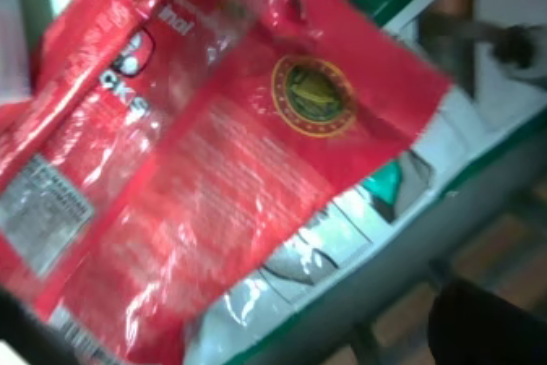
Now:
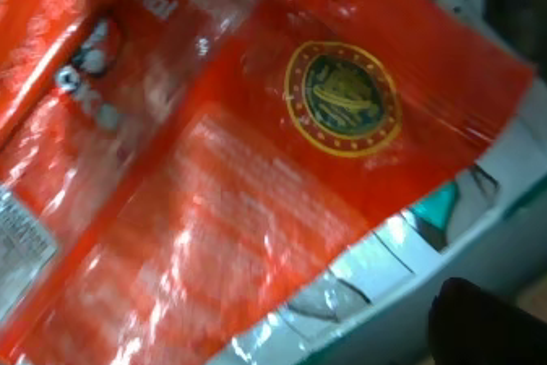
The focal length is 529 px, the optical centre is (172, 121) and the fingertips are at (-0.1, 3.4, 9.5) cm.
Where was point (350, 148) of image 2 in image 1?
[319, 131]
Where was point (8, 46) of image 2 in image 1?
[67, 52]
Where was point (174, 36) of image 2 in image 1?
[190, 48]
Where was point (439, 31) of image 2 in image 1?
[382, 51]
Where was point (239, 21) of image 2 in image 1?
[238, 39]
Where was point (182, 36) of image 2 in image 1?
[197, 48]
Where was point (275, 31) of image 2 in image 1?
[263, 46]
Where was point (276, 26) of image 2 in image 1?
[265, 43]
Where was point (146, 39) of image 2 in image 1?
[170, 49]
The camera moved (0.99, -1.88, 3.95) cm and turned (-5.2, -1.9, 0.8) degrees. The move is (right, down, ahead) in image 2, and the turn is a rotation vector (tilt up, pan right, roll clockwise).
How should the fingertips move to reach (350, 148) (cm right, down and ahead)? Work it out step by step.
In image 1: (319, 131)
Lens distortion: small
Without the rotation = (319, 131) rotated by (5.2, 1.9, -0.8) degrees = (338, 81)
Parallax in y = 81 - 148 = -67 px
Pixels from centre = 81 - 121 = -40 px
Depth = (focal length * move down - pixels from centre * move ahead) / parallax = (529 * (-1.88) - (-40) * 3.95) / (-67) = (-994.52 - (-158)) / (-67) = -836.52 / (-67) = 12.5 cm
Right of the camera = (x - centre x) * depth / focal length = (350 - 172) * 12.5 / 529 = 4.2 cm
Down from the camera = (y - centre y) * depth / focal length = (148 - 121) * 12.5 / 529 = 0.6 cm
From the fingertips = (right, down, depth) - fingertips = (4.2, 0.6, 12.5) - (-0.1, 3.4, 9.5) = (4.3, -2.8, 3.0) cm
Between the fingers? no
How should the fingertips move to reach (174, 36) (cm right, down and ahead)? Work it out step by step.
In image 1: (190, 48)
Lens distortion: small
Without the rotation = (190, 48) rotated by (5.2, 1.9, -0.8) degrees = (207, -2)
Parallax in y = -2 - 36 = -38 px
Pixels from centre = -2 - 121 = -123 px
Depth = (focal length * move down - pixels from centre * move ahead) / parallax = (529 * (-1.88) - (-123) * 3.95) / (-38) = (-994.52 - (-485.85)) / (-38) = -508.67 / (-38) = 13.4 cm
Right of the camera = (x - centre x) * depth / focal length = (174 - 172) * 13.4 / 529 = 0.1 cm
Down from the camera = (y - centre y) * depth / focal length = (36 - 121) * 13.4 / 529 = -2.2 cm
From the fingertips = (right, down, depth) - fingertips = (0.1, -2.2, 13.4) - (-0.1, 3.4, 9.5) = (0.2, -5.6, 3.9) cm
Between the fingers? no
